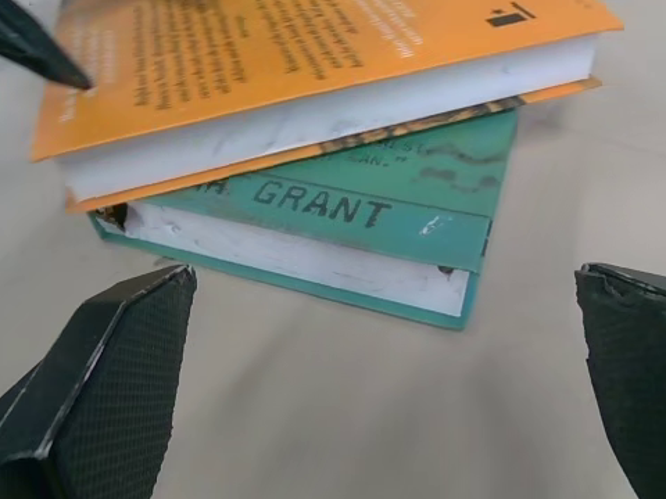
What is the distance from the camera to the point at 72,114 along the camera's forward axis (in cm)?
20.1

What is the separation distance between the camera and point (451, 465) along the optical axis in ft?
0.53

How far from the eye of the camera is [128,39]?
240 millimetres

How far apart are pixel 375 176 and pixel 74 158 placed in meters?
0.11

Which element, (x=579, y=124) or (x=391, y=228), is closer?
(x=391, y=228)

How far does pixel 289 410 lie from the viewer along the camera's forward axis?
0.18 metres

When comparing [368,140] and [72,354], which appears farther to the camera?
[368,140]

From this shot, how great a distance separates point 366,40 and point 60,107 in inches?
4.90

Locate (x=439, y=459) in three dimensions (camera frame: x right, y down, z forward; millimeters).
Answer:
(32, 62, 162)

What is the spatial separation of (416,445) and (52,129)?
6.55 inches

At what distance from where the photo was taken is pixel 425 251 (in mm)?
184

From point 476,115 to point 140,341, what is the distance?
0.19 m

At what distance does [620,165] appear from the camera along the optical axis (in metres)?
0.25

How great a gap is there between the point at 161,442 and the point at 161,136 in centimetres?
13.9

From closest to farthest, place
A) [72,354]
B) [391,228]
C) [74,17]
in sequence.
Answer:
[72,354] < [391,228] < [74,17]

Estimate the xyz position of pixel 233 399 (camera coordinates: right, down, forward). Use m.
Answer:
(-0.033, 0.050, 0.183)

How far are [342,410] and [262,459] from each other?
0.03 meters

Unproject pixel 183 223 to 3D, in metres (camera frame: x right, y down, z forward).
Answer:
(-0.059, -0.010, 0.214)

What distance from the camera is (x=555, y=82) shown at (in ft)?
0.78

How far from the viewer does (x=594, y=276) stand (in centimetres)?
9.5

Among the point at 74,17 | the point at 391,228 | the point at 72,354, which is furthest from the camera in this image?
the point at 74,17

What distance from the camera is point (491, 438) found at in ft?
0.54

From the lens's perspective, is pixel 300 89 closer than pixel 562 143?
Yes
